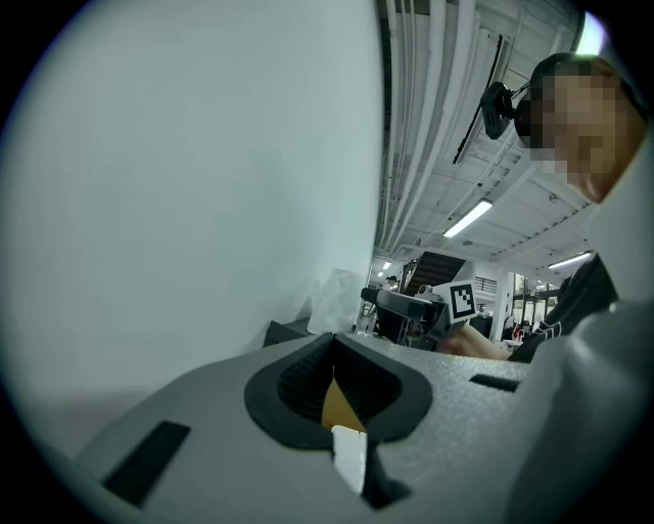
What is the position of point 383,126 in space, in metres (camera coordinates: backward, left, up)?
(-1.002, -0.468, 1.125)

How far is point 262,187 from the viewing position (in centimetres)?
11.5

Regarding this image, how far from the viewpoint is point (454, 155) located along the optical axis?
1.054 meters

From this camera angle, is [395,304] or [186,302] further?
[395,304]

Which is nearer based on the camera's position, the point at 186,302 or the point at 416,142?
the point at 186,302

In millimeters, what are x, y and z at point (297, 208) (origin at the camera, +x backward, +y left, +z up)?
(-176, 35, 63)

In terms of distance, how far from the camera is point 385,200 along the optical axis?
2027 millimetres

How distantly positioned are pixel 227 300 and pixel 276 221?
0.084 metres

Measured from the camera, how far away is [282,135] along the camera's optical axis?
0.116 meters

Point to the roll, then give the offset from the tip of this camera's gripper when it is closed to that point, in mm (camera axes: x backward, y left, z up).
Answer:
(334,300), offset (-124, -3, -8)

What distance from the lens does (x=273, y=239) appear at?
0.483ft

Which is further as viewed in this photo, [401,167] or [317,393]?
[401,167]

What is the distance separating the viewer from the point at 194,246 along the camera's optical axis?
0.075 m

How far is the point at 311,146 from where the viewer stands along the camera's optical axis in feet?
0.546

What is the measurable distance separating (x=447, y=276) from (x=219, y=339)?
501.5cm

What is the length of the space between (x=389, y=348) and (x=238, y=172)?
150 millimetres

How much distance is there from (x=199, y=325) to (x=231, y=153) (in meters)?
0.118

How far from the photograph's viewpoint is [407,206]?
2.074 m
